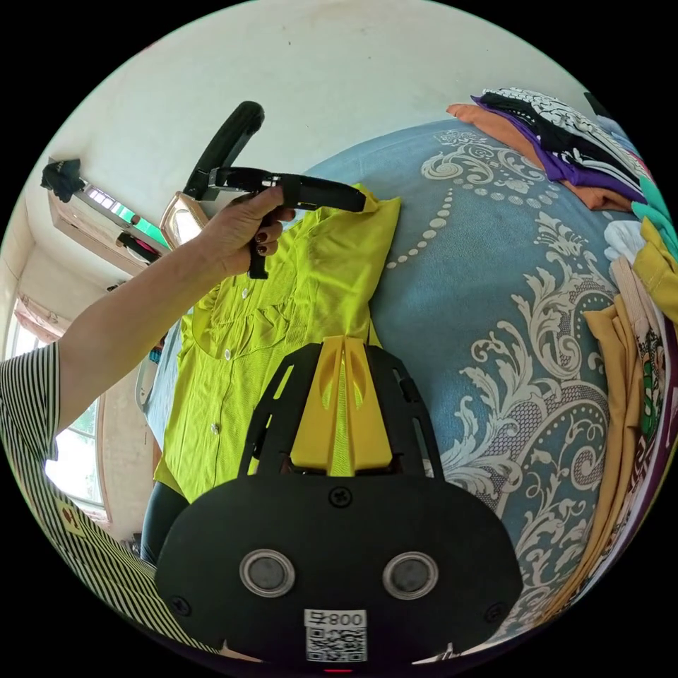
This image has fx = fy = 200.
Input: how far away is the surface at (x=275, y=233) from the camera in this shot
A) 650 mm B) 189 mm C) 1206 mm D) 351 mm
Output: B)
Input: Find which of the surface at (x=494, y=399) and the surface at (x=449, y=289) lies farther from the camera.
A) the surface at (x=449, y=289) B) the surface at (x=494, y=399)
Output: A)
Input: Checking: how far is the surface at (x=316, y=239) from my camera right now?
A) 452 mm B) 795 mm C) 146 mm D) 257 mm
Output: D)
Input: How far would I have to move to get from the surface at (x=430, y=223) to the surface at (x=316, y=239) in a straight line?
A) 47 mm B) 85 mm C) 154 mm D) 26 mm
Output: C)
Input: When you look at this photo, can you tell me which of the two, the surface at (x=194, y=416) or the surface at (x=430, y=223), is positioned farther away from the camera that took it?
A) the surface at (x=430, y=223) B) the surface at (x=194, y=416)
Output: B)
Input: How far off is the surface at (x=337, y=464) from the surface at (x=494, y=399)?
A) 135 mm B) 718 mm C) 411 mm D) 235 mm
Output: A)
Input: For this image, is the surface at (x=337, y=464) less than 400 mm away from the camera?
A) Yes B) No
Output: A)
